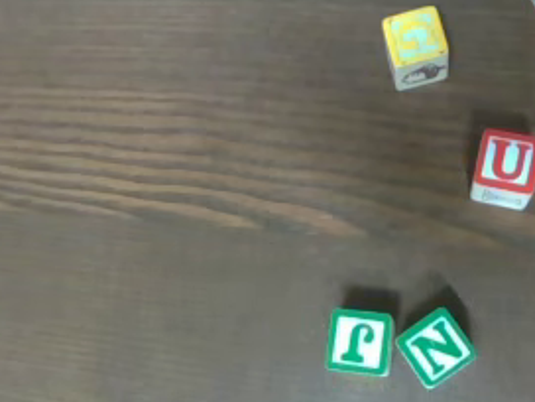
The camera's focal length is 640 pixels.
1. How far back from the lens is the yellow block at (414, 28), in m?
It's about 0.344 metres away.
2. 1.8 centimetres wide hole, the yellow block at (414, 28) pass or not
No
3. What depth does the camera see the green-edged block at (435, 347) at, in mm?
Roughly 308 millimetres.
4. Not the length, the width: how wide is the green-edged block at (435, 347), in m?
That'd be about 0.029 metres.
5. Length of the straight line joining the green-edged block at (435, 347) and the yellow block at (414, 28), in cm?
My estimate is 16.9 centimetres.
